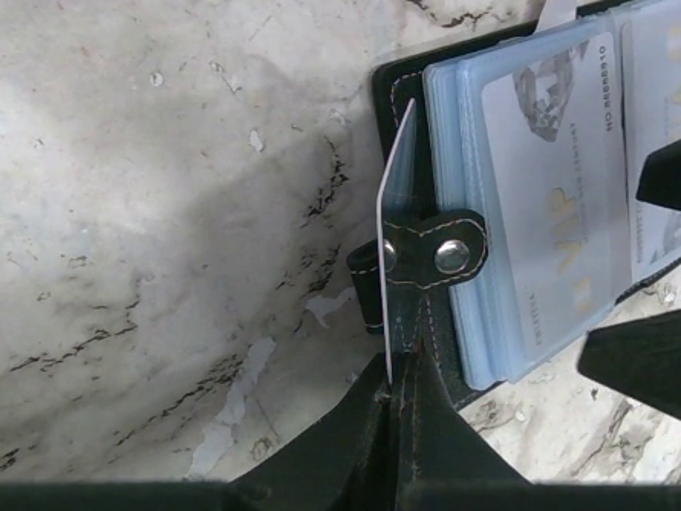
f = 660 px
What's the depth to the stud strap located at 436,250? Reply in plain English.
From the viewpoint of this photo, the stud strap located at 436,250 is 16.8 centimeters away.

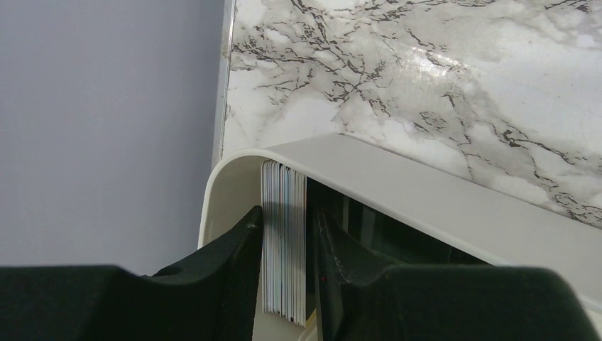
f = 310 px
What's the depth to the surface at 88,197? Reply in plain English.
From the viewpoint of this photo, the surface at 88,197 is 20.4 centimeters away.

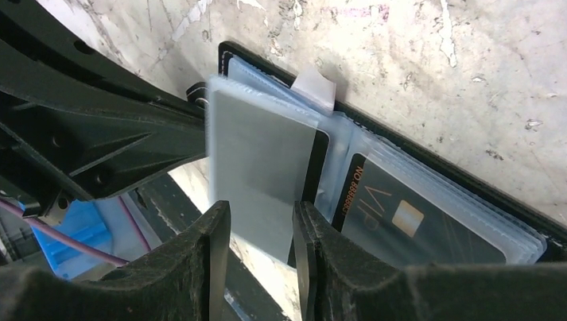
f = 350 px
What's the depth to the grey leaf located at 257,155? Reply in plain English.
From the viewpoint of this photo, the grey leaf located at 257,155 is 14.7 centimeters away.

